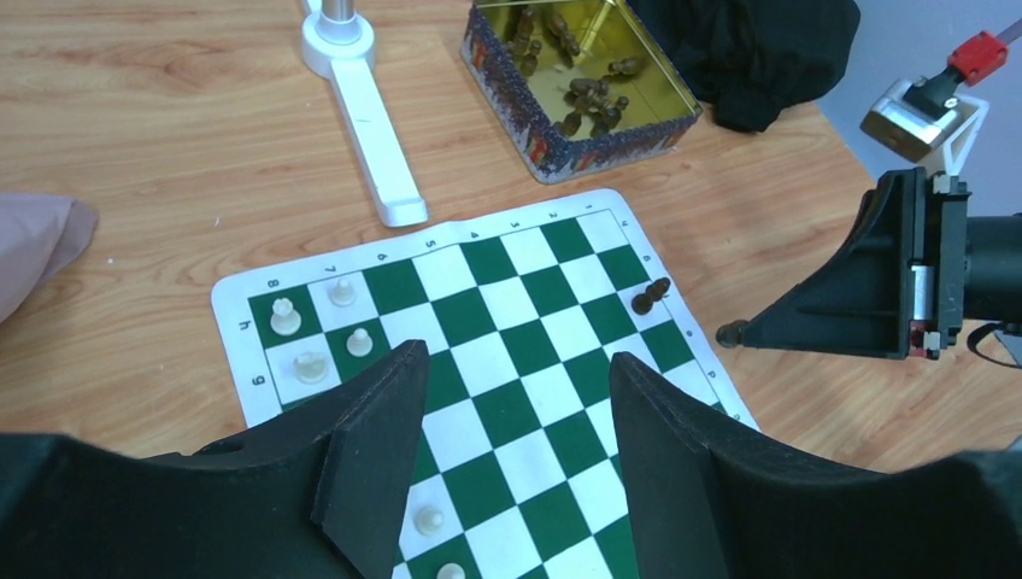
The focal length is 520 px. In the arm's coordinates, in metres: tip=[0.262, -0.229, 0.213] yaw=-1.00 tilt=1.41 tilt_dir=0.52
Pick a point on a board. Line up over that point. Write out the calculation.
Board: pixel (509, 286)
Where the gripper would land: (424, 482)
Offset right in the picture ≈ 0.047 m
Offset up in the picture ≈ 0.144 m
Picture right, in the arm's axes = (cos(yaw), sin(yaw)) = (cos(-1.00), sin(-1.00)) = (0.540, -0.841)
Picture up, in the arm's axes = (-sin(yaw), cos(yaw)) = (0.841, 0.540)
Move = offset right × picture right + offset up × picture up = 0.047 × (0.540, -0.841) + 0.144 × (0.841, 0.540) = (0.146, 0.038) m
New position = tip + move = (0.262, -0.229) + (0.146, 0.038) = (0.408, -0.191) m
Length of the move = √(0.146² + 0.038²) = 0.151 m
Lined up to begin with (within 0.02 m)? 0.151 ≥ 0.02, so no
